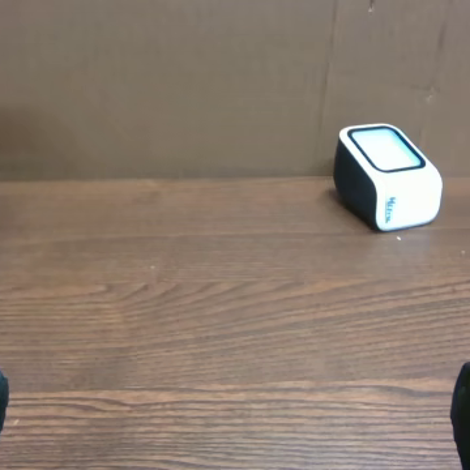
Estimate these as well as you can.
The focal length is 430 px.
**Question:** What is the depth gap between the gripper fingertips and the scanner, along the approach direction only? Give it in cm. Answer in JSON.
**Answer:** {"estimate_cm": 38.3}

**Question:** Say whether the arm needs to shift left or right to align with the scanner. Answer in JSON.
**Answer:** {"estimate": "right"}

